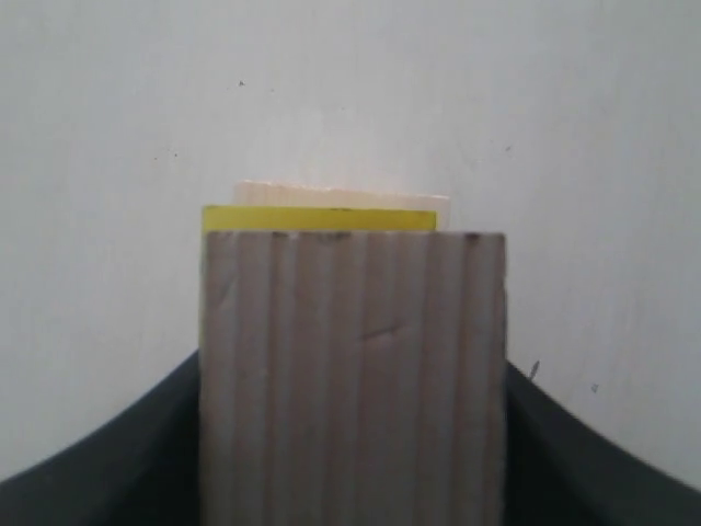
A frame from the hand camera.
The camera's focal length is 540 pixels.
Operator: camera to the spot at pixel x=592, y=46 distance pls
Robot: 0.278 meters
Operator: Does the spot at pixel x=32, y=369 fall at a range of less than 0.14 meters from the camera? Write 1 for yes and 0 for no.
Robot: 0
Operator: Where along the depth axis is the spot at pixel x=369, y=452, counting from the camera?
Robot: 0.086 meters
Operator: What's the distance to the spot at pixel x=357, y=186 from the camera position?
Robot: 0.274 meters
